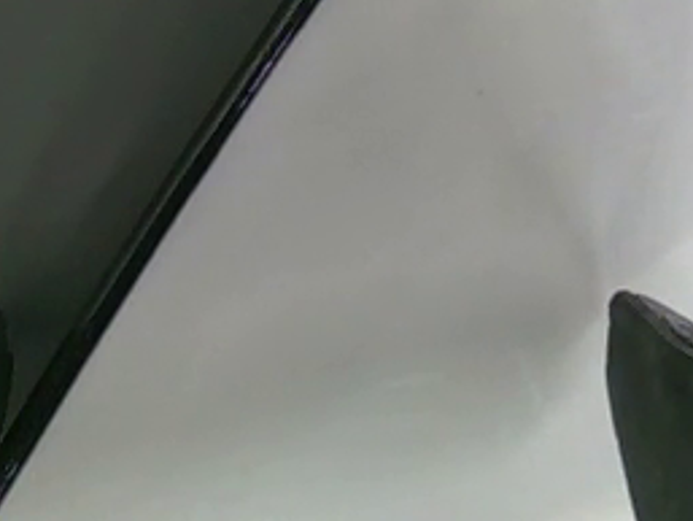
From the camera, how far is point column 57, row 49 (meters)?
Around 0.142 m.

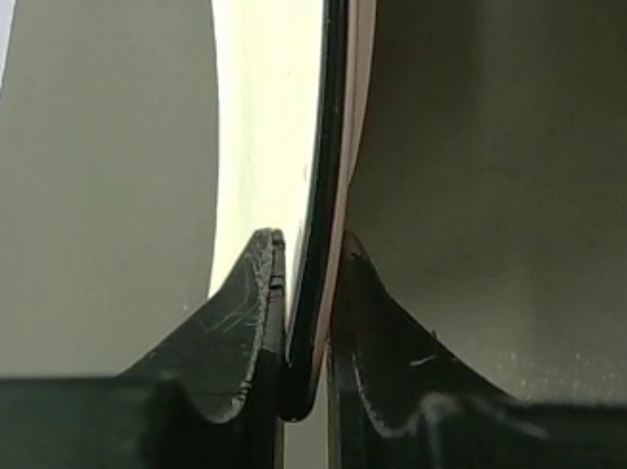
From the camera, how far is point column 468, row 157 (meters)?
Around 0.226 m.

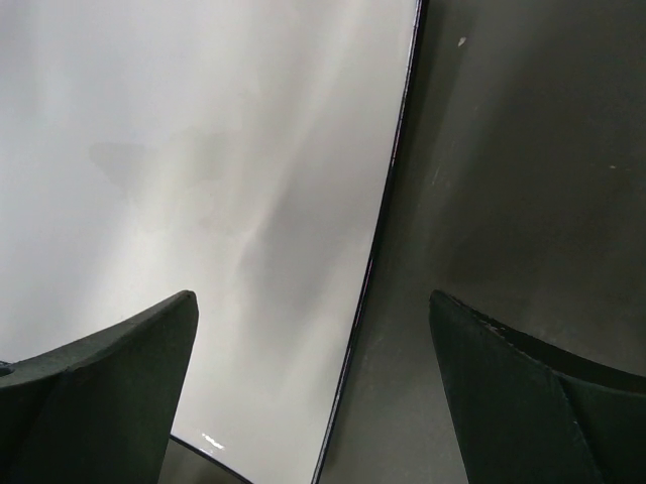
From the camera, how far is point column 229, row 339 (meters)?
Around 0.183 m.

